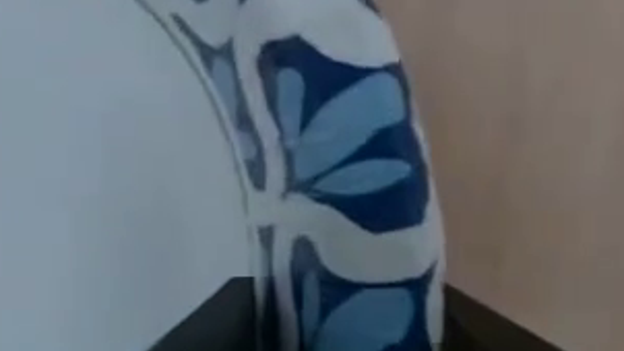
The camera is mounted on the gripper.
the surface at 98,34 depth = 4 in
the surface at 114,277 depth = 5 in
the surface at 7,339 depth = 5 in
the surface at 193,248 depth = 5 in
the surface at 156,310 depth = 5 in
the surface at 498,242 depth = 5 in
